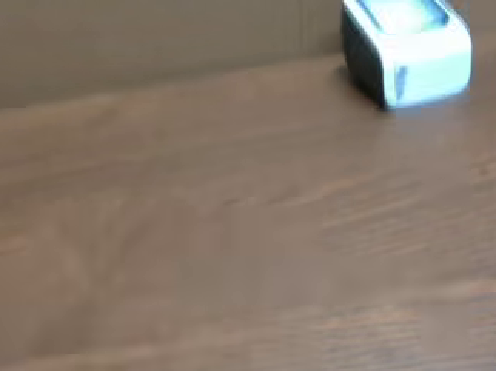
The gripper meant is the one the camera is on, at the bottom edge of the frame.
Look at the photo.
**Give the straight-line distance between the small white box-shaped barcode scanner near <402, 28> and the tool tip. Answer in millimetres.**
437

